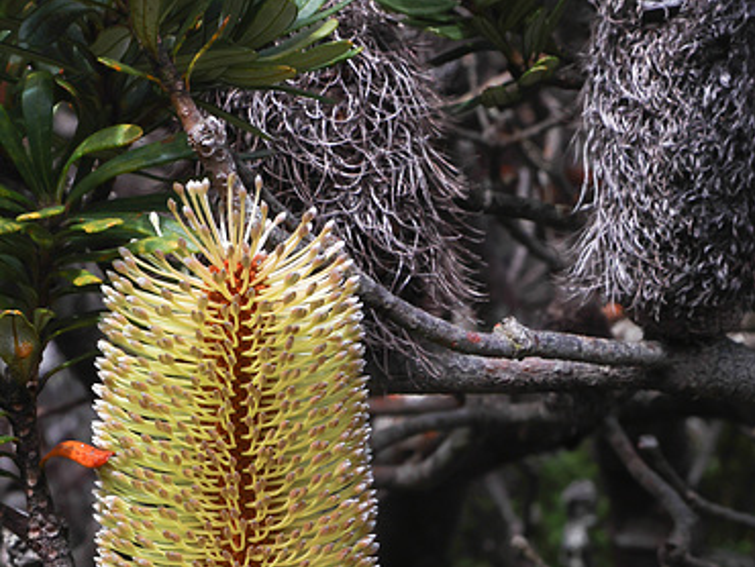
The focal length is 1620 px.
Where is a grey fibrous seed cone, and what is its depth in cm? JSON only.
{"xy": [678, 88], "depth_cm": 41.7}
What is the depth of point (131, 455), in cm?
34.1
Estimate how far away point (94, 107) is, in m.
0.385
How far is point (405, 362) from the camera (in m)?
0.418
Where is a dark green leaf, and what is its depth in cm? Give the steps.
Location: (39, 125)
Opposite edges: (37, 72), (43, 194)
Apparent span = √((43 - 37)² + (194 - 72)²) = 122 px
Actual span ≈ 2.8 cm
Depth = focal length · actual span / apparent span = 1620 · 2.8 / 122 = 37.2 cm
